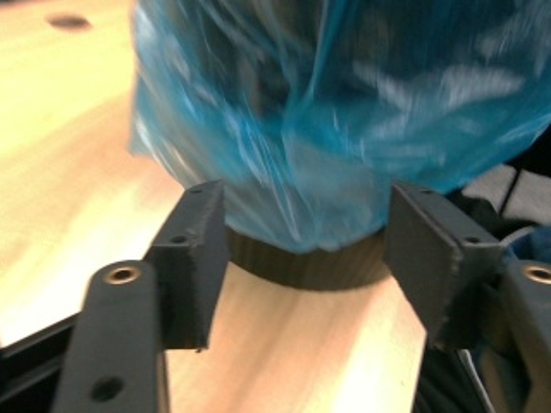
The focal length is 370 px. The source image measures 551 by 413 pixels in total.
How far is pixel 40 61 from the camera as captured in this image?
0.41 m

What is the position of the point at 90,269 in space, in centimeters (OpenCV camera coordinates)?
(-11.6, 3.9, 23.3)

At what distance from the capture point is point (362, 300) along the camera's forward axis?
25.0 centimetres

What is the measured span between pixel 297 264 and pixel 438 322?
6.10 inches

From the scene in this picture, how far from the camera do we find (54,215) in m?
0.26

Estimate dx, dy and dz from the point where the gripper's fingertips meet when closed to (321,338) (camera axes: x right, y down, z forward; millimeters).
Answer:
(17, 73, 113)

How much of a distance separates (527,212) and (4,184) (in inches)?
63.28

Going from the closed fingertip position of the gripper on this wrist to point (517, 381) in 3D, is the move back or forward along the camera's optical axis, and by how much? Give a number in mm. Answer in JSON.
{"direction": "back", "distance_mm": 49}

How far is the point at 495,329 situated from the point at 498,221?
415 millimetres

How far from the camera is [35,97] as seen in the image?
0.35 m

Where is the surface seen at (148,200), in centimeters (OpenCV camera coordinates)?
(-9.6, -0.5, 28.2)

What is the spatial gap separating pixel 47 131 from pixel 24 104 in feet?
0.17

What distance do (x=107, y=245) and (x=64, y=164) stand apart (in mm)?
94

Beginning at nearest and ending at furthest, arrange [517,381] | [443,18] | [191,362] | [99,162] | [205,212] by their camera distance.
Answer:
[517,381], [205,212], [443,18], [191,362], [99,162]

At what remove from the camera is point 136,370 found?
5.0 centimetres

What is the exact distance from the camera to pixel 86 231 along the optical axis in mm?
253

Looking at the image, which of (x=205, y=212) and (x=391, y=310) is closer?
(x=205, y=212)

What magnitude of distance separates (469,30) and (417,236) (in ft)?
0.29

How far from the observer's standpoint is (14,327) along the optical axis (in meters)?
0.20

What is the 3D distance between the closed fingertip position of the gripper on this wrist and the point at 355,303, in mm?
153

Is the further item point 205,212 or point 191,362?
point 191,362

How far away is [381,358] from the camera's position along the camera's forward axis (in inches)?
8.78

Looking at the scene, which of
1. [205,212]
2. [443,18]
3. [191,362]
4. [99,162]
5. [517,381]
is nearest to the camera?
[517,381]

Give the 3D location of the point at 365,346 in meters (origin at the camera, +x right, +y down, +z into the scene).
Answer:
(0.055, 0.086, 0.227)

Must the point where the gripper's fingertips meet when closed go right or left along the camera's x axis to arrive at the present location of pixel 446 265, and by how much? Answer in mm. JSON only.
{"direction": "right", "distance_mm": 25}

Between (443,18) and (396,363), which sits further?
(396,363)

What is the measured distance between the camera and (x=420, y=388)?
278 millimetres
